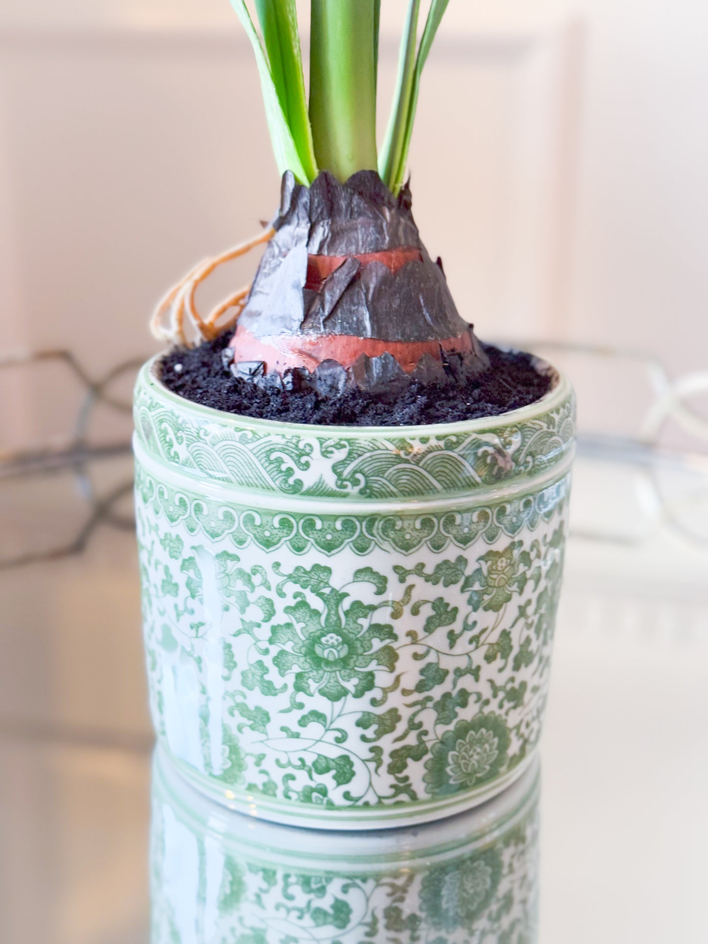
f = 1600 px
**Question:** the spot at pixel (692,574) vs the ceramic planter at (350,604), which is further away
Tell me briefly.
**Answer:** Probably the spot at pixel (692,574).

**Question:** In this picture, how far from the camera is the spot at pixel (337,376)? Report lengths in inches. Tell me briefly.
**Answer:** Approximately 22.7 inches.

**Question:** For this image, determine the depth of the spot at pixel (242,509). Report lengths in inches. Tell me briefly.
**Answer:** The camera is 21.8 inches from the spot at pixel (242,509).

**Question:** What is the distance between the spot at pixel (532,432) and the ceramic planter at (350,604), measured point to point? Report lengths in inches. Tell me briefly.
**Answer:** 3.5 inches or so.

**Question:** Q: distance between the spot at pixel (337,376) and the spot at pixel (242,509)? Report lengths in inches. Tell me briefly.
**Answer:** That's roughly 2.4 inches.

